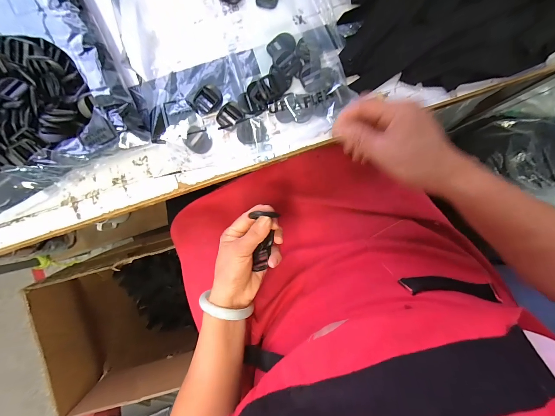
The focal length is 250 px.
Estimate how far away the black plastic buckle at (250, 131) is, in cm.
35.2
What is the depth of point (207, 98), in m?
0.353
